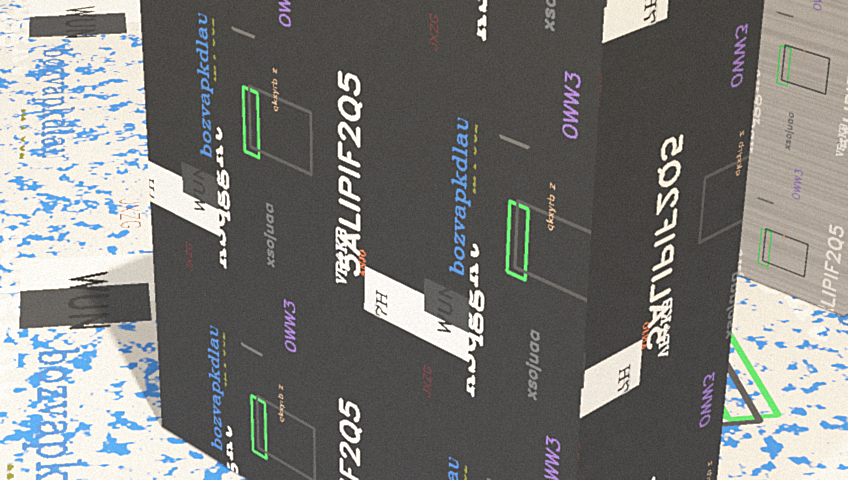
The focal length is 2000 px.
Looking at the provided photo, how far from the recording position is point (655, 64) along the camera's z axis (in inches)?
18.48

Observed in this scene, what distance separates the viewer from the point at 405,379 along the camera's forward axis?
0.542 meters

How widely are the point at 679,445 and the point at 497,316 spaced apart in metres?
0.069

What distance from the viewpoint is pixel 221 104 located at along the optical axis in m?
0.561

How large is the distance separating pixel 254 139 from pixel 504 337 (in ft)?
0.323

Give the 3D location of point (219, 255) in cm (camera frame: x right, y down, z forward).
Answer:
(-6.0, 0.5, 58.6)

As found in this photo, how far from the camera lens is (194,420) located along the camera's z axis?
0.624m

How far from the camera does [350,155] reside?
0.528 m

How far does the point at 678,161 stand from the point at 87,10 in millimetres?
543

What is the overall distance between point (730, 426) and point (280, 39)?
0.211m

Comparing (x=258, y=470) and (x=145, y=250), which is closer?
(x=258, y=470)

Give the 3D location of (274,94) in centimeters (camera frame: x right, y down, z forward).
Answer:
(-4.1, -4.0, 54.3)

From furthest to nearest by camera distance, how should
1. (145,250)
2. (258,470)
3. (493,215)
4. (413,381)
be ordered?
(145,250), (258,470), (413,381), (493,215)

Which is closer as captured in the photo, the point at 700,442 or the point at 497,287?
the point at 497,287

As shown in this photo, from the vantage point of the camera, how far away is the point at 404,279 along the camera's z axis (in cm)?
52.8

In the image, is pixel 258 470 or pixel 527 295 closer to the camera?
pixel 527 295

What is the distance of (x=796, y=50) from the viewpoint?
68.8 cm

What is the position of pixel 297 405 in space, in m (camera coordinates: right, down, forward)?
(-0.037, 0.048, 0.582)

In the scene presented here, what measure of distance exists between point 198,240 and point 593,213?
0.160m

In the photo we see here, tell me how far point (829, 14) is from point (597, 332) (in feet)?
0.752

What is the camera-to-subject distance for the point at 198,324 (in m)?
0.605

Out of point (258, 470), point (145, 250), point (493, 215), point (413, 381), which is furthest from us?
point (145, 250)

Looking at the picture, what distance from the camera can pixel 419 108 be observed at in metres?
0.503
